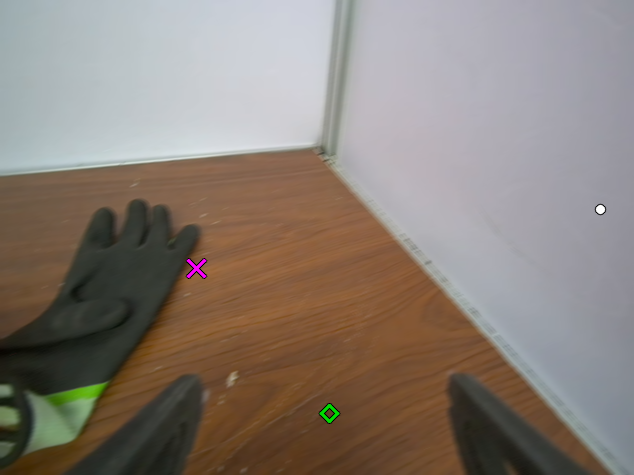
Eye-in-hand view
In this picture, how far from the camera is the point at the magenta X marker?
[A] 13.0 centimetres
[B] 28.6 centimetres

B

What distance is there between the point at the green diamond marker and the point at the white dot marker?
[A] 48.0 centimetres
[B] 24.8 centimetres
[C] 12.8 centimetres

B

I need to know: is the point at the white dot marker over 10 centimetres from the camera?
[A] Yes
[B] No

A

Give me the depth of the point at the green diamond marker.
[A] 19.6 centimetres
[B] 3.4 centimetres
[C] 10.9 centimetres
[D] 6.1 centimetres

A

